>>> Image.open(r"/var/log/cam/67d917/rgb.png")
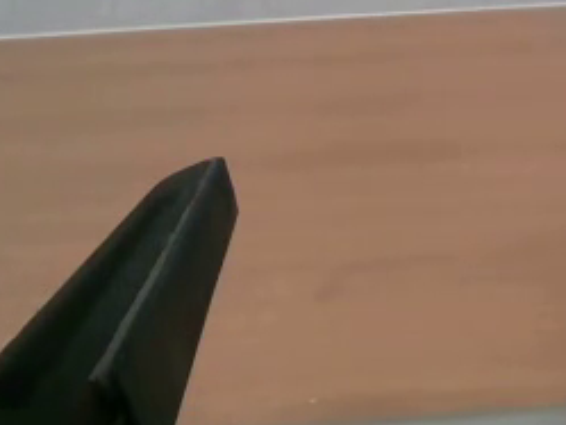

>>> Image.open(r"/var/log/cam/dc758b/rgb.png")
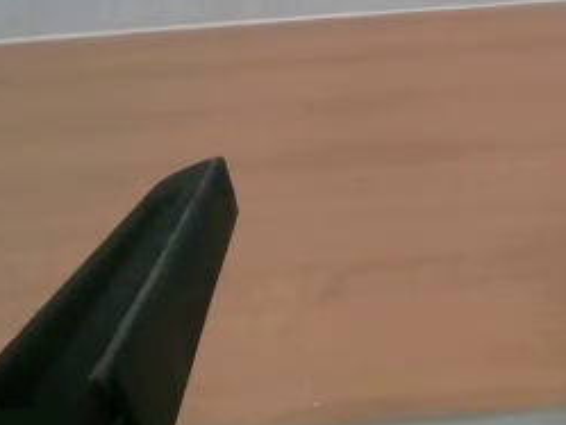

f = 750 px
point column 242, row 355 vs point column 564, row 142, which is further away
Point column 564, row 142

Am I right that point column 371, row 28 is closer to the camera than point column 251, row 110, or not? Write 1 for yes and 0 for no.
0

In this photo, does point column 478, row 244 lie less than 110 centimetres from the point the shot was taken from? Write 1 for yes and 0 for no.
1

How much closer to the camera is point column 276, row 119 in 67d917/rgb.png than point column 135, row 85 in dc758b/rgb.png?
10.8 centimetres

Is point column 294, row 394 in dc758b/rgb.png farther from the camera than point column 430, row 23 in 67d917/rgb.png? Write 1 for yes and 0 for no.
0

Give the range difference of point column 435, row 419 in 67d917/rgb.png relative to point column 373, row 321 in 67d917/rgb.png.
About -5.8 centimetres

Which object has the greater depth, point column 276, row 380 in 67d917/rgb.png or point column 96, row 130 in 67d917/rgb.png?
Point column 96, row 130 in 67d917/rgb.png

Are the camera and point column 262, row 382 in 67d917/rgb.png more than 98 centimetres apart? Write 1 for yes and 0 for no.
0

